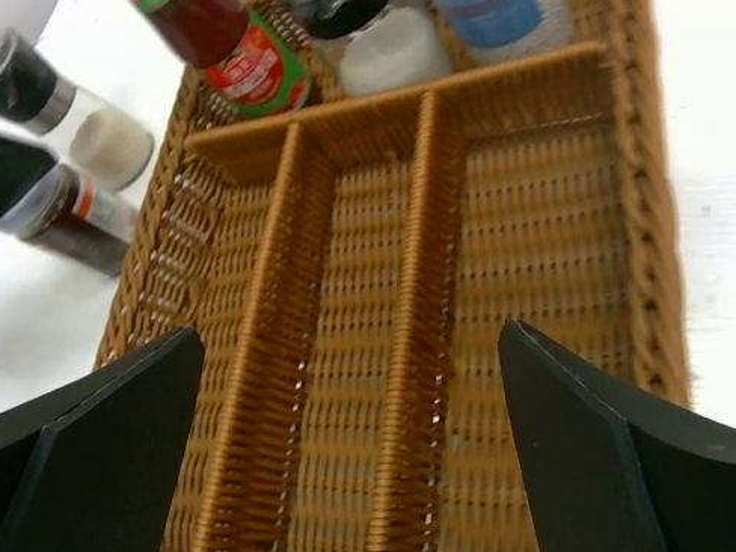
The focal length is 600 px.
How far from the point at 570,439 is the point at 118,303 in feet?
1.001

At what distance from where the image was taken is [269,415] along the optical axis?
29.6 cm

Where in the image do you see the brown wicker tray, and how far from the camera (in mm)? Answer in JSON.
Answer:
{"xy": [653, 195], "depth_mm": 219}

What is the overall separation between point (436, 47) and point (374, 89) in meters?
0.040

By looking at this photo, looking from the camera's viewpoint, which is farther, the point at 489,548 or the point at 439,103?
the point at 439,103

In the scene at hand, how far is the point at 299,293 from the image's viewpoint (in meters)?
0.326

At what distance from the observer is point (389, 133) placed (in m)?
0.330

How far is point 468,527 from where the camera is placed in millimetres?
255

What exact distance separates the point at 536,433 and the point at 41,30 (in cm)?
89.4

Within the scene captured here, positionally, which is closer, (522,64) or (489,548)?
(489,548)

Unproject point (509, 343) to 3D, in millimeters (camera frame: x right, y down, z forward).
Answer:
(33, 16, 141)

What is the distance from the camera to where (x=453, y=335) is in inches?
11.43

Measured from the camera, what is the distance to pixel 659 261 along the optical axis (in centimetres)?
21.1

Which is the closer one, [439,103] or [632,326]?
[632,326]

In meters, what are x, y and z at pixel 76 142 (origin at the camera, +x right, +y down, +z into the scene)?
(-0.225, -0.103, 0.452)

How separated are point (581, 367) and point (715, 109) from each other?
240 mm

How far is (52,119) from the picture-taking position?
433mm

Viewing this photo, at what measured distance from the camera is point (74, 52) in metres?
0.652
